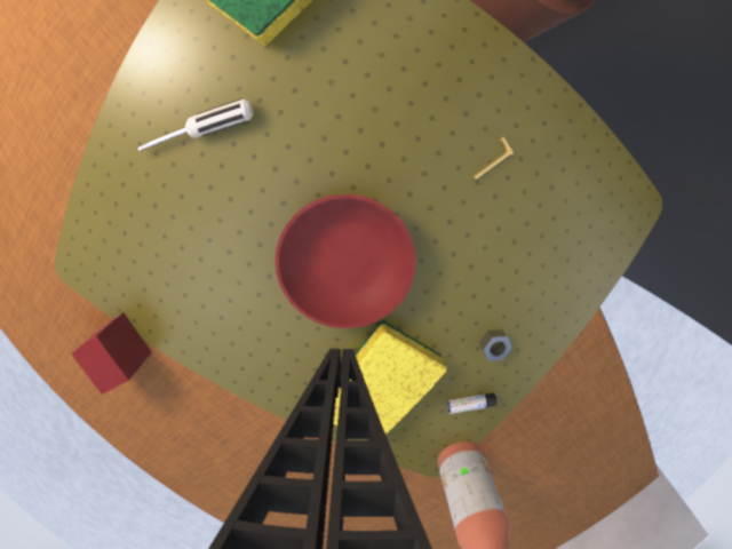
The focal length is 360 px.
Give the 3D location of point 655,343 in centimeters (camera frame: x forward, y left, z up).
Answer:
(132.0, -142.3, -34.0)

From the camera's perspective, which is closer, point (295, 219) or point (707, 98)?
point (295, 219)

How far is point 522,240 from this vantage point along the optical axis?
0.29 meters

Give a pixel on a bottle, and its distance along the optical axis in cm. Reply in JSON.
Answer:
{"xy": [472, 498], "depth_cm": 29.2}

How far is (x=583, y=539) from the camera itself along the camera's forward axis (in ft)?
1.61

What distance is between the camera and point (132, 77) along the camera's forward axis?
0.738 feet

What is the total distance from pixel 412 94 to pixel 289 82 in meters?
0.09

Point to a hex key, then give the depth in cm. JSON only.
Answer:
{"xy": [496, 160], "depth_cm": 26.2}

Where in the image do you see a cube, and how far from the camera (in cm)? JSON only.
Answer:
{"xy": [112, 353], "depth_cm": 25.9}

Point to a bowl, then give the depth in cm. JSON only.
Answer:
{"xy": [345, 261], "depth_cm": 28.5}

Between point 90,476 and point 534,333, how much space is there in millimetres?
2545

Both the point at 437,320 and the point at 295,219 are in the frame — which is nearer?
the point at 295,219

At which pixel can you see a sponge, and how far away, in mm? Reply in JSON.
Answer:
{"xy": [396, 372], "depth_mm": 298}

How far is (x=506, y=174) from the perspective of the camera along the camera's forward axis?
270 mm

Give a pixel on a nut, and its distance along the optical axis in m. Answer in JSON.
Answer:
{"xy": [499, 349], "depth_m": 0.319}

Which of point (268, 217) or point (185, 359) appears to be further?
point (185, 359)

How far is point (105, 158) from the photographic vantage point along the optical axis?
0.25m

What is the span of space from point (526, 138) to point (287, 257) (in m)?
0.22

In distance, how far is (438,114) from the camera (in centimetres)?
25.2

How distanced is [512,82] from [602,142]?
0.10 meters

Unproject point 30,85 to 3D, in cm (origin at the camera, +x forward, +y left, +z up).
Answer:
(21.0, 34.3, 19.3)

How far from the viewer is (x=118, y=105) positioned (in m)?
0.23

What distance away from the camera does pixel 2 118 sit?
215mm
